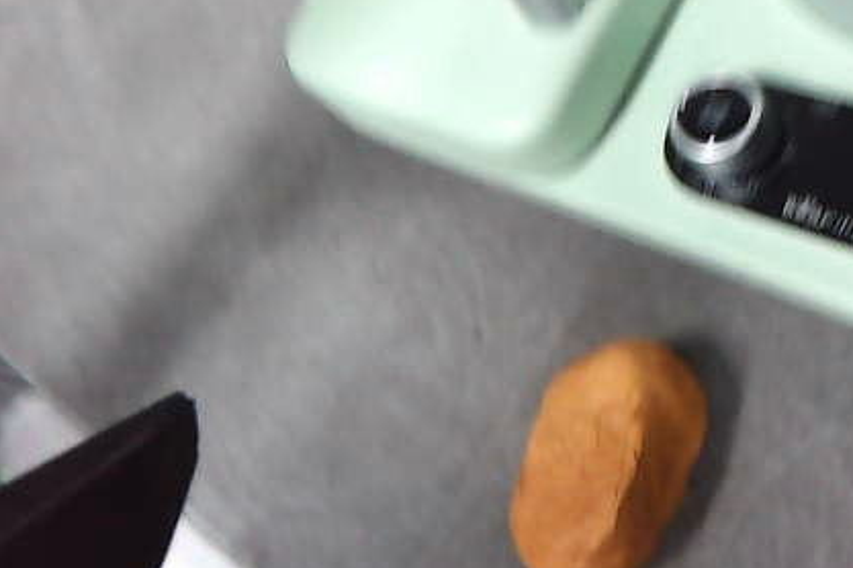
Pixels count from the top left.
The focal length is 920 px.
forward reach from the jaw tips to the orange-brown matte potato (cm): 15.9
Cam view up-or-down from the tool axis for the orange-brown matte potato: down
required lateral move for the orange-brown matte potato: right
